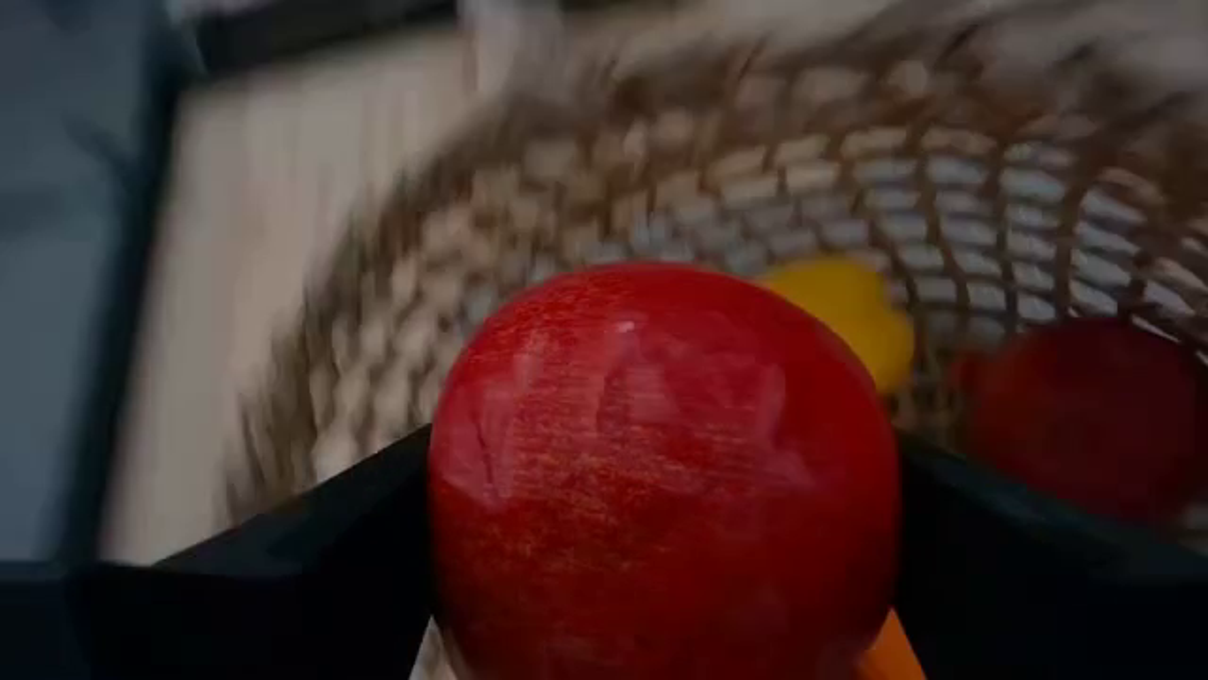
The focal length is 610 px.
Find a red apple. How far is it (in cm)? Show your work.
Position in the image: (661, 471)
Edges: (429, 472), (897, 472)
Span in the image = 897 - 429 = 468 px
Real span ≈ 6.7 cm
Distance from the camera = focal length * real span / span in the image = 610 * 6.7 / 468 = 8.7 cm
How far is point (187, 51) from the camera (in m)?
0.47
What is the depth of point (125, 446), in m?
0.38
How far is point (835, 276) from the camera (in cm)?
25.1
